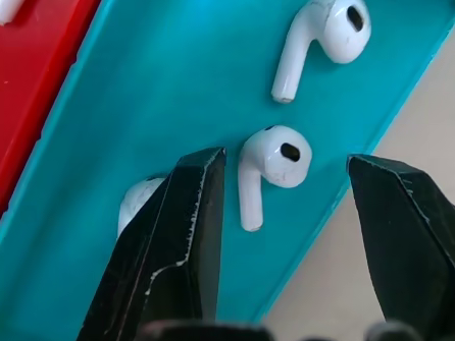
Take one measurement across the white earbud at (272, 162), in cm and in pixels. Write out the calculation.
True size: about 2.7 cm
Edges: (239, 200), (299, 134)
Apparent size = sqrt((299 - 239)^2 + (200 - 134)^2) = 89 px
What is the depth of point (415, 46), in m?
0.118
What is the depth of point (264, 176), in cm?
11.0
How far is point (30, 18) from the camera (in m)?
0.098
